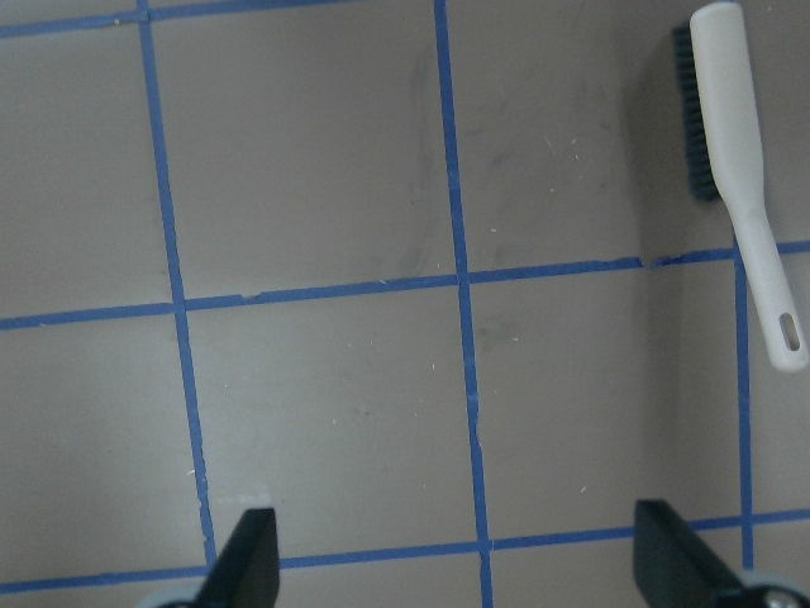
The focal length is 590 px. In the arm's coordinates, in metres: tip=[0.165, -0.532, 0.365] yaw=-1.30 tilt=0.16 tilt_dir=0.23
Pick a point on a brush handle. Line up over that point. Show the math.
Brush handle: pixel (777, 316)
Where the gripper would land: (424, 393)
Gap right in the picture ≈ 0.253 m
Gap up in the picture ≈ 0.058 m
Picture right, in the arm's axes = (cos(yaw), sin(yaw)) = (cos(-1.30), sin(-1.30)) = (0.267, -0.964)
Picture up, in the arm's axes = (-sin(yaw), cos(yaw)) = (0.964, 0.267)
Move = gap right × picture right + gap up × picture up = 0.253 × (0.267, -0.964) + 0.058 × (0.964, 0.267) = (0.123, -0.228) m
Goal = tip + move = (0.165, -0.532) + (0.123, -0.228) = (0.288, -0.760) m
Distance to move = √(0.123² + (-0.228)²) = 0.259 m
Lined up to begin with (within 0.02 m)? 0.259 ≥ 0.02, so no
